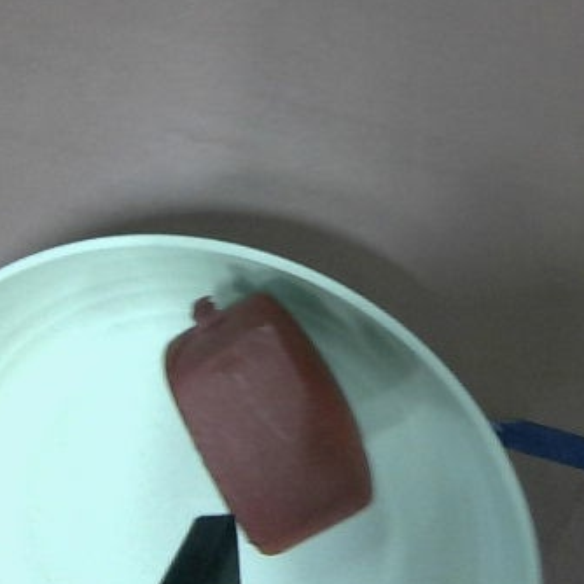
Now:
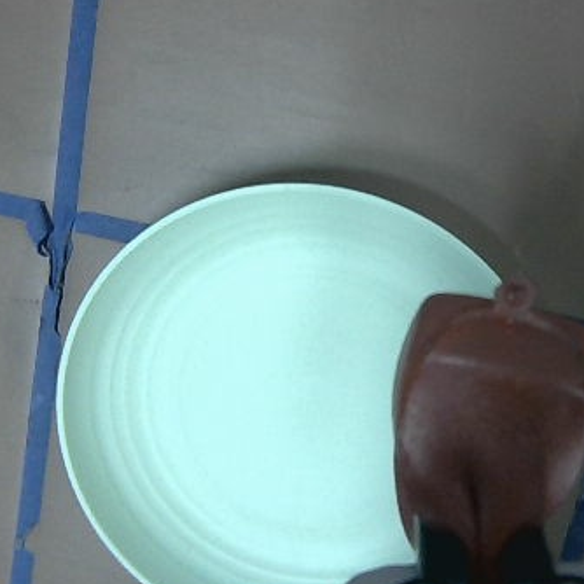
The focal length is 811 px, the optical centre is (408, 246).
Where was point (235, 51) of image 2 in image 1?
[105, 48]
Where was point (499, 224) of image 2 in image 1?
[463, 300]
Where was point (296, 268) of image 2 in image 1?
hidden
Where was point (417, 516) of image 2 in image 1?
on the gripper
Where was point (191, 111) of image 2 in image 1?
[45, 128]
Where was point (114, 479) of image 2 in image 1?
out of view
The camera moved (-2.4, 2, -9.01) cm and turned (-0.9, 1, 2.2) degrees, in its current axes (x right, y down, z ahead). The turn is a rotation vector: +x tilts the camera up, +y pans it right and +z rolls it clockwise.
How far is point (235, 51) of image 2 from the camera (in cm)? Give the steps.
In image 1: (105, 48)
Lens distortion: small
With the camera's turn undone = (105, 48) rotated by (0.9, -1, -2.2) degrees = (80, 45)
Disparity in x = 80 − 235 = -155 px
Pixels from centre = 80 − 408 = -328 px
Depth = (focal length × move right − pixels from centre × move ahead) ÷ disparity = (811 × (-2.4) − (-328) × (-9.01)) ÷ (-155) = (-1946.4 − 2955.28) ÷ (-155) = -4901.68 ÷ (-155) = 31.6 cm
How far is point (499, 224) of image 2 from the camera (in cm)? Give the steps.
In image 1: (463, 300)
Lens distortion: small
With the camera's turn undone = (463, 300) rotated by (0.9, -1, -2.2) degrees = (451, 285)
Disparity in y = 285 − 224 = 61 px
Pixels from centre = 285 − 246 = 39 px
Depth = (focal length × move down − pixels from centre × move ahead) ÷ disparity = (811 × 2 − 39 × (-9.01)) ÷ 61 = (1622 − (-351.39)) ÷ 61 = 1973.39 ÷ 61 = 32.4 cm
